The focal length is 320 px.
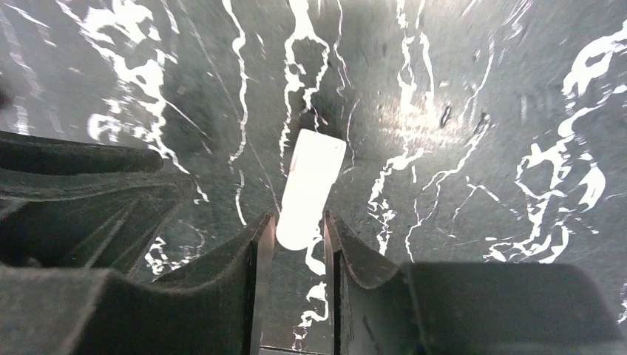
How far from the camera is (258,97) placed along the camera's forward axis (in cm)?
19.1

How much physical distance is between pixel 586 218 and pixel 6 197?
0.29m

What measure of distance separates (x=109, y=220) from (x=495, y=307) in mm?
154

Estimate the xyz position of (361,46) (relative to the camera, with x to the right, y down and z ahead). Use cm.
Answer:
(2.5, -7.2, 17.2)

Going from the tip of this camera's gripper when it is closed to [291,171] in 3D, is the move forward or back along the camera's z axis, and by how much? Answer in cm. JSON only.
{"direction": "forward", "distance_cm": 2.8}

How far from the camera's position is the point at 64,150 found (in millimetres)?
146

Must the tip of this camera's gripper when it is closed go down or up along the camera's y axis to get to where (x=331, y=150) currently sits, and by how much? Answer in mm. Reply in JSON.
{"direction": "up", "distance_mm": 34}

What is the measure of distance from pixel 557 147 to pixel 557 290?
19.4 centimetres

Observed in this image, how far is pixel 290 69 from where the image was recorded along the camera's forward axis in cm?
18.2

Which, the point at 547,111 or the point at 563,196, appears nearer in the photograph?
the point at 547,111

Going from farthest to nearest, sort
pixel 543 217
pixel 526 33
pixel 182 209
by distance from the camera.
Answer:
pixel 182 209 → pixel 543 217 → pixel 526 33

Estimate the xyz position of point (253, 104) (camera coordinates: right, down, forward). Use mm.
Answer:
(-36, -46, 193)

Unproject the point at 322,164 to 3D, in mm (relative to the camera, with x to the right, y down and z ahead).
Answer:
(5, -9, 174)

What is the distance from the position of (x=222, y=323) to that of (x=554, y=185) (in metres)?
0.21

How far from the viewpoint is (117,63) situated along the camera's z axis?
0.19 meters

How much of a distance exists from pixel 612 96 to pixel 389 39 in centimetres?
12.3

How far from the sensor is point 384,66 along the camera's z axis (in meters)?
0.17

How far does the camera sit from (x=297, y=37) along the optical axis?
17.3 cm

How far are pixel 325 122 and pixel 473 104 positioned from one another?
84mm

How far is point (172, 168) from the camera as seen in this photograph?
0.22 meters

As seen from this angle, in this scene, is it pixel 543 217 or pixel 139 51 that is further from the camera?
pixel 543 217

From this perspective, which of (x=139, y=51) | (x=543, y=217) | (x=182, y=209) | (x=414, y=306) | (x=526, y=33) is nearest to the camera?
(x=414, y=306)

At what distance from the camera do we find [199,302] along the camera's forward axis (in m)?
0.06

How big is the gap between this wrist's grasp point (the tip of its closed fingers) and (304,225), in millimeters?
33

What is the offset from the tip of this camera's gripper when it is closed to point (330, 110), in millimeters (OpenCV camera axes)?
(18, -59, 41)

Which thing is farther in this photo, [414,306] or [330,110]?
[330,110]

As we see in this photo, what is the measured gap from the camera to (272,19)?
0.17 m
